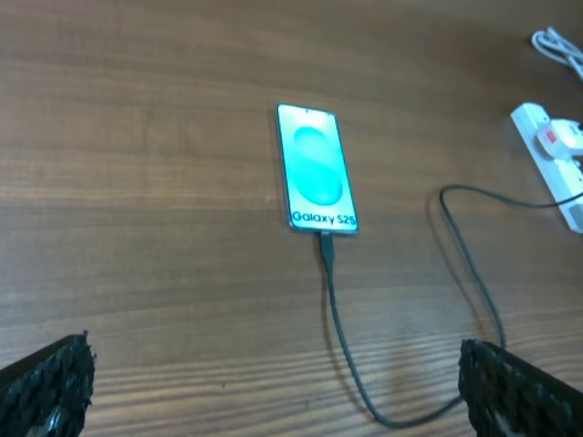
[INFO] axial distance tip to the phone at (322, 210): 10 in
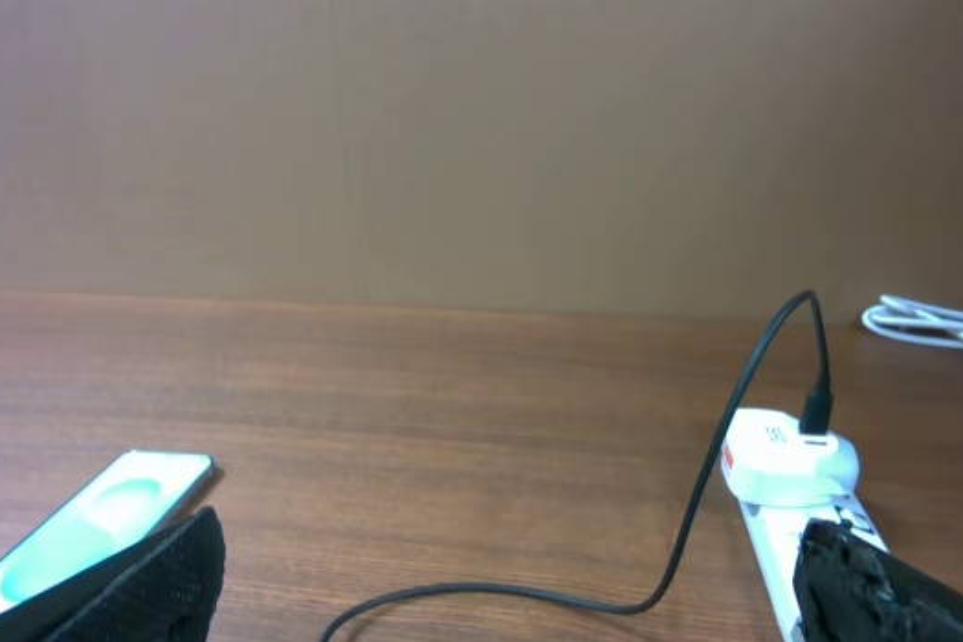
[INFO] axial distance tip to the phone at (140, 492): 9 in
